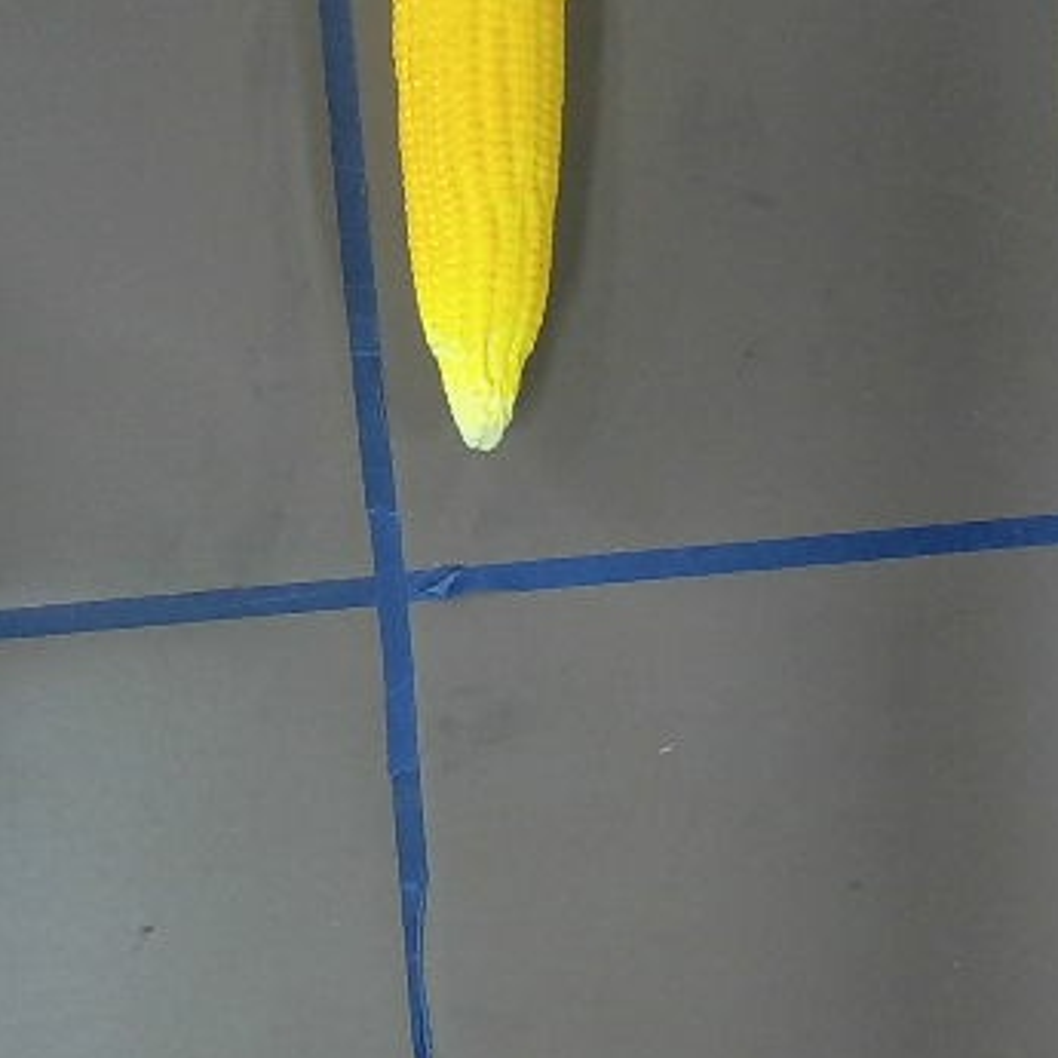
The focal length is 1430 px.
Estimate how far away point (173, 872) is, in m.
0.479
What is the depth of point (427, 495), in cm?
46.1
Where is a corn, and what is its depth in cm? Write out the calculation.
Pixel: (476, 7)
Edge pixels: (406, 197), (556, 197)
Span in pixels = 556 − 406 = 150 px
Actual span ≈ 4.4 cm
Depth = focal length × actual span ÷ span in pixels = 1430 × 4.4 ÷ 150 = 41.9 cm
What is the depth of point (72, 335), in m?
0.449
